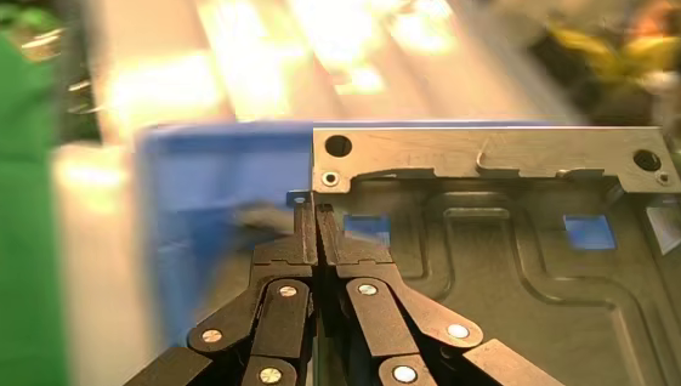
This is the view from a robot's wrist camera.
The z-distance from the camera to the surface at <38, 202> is 58.2 cm.
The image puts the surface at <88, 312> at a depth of 53.0 cm.
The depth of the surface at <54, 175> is 61.5 cm.
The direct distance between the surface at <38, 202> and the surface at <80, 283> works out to 11.7 cm.
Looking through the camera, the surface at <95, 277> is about 55.9 cm away.
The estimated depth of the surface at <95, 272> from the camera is 56.3 cm.
